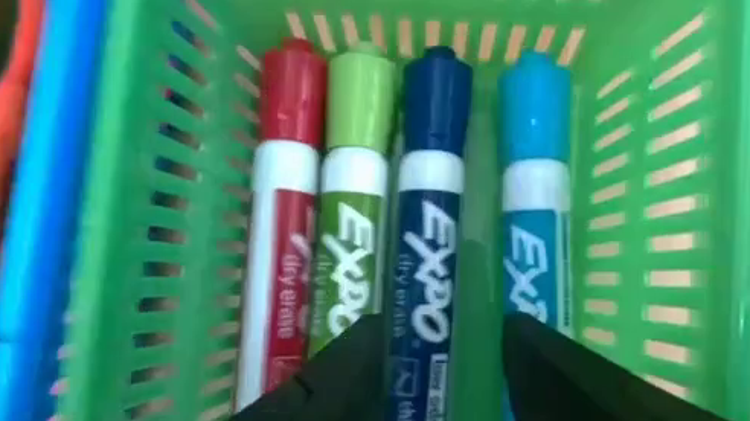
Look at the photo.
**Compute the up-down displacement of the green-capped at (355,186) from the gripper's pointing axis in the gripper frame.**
29 mm up

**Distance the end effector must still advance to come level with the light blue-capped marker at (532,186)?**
21 mm

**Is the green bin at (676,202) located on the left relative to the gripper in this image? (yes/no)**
no

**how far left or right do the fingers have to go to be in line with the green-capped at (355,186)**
22 mm to the left

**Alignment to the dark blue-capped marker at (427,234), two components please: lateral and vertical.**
4 mm to the left / 19 mm up

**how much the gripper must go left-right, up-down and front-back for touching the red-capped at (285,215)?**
39 mm to the left / 22 mm up / 20 mm forward

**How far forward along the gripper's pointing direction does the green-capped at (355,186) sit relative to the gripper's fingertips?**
22 mm

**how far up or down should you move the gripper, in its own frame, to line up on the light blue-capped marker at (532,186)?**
29 mm up

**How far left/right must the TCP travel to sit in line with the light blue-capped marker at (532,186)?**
21 mm to the right

